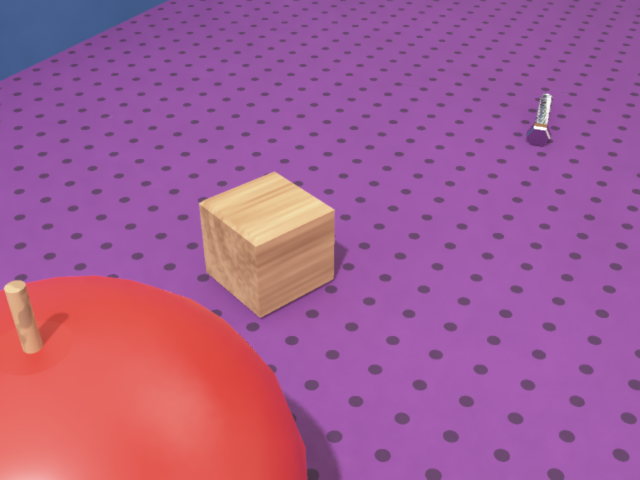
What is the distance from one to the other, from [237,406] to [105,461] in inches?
0.79

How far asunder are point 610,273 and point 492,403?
0.067 metres

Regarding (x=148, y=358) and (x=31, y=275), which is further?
(x=31, y=275)

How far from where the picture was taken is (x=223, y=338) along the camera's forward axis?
0.113 meters

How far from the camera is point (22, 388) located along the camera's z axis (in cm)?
9.3

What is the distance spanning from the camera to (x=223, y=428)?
99 millimetres

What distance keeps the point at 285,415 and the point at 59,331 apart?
0.035 meters

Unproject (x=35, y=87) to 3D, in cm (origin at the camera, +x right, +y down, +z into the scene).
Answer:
(-12.4, -6.7, 32.7)

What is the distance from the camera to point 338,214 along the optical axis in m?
0.246

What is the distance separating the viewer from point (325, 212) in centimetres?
20.1

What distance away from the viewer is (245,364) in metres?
0.112

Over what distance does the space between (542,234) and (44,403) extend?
7.07 inches

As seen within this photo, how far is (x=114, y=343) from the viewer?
101 mm

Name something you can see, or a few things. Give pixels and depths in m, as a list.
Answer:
- cube [268, 242]: 0.191 m

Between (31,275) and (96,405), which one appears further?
(31,275)

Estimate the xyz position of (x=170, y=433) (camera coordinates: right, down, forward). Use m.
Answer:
(-0.019, 0.024, 0.094)

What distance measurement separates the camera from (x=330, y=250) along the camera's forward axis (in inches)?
8.23

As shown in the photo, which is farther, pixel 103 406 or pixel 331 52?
pixel 331 52
